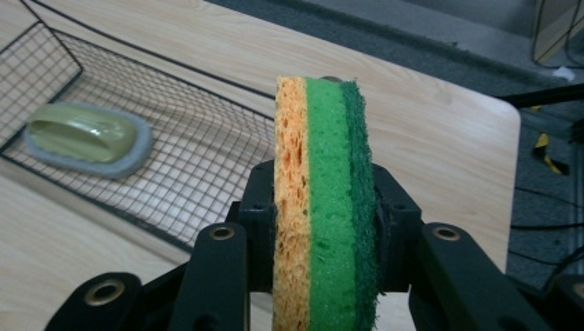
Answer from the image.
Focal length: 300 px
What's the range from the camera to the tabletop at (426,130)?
38.6 centimetres.

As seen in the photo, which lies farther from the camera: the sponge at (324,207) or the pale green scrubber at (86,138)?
The pale green scrubber.

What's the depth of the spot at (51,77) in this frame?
39.9 centimetres.

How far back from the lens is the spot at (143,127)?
34.8 centimetres.

